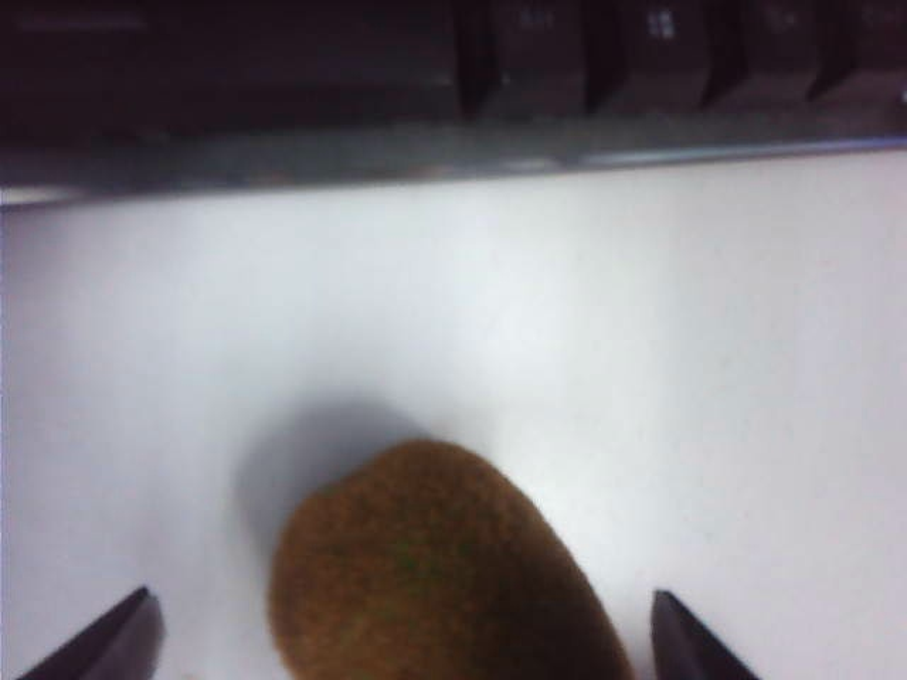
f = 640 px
Along the hand's own axes, what displacement gets it to the kiwi located at (420, 570), in millimeters? A rough figure will do.
2 mm to the right; 2 mm up; 3 mm forward
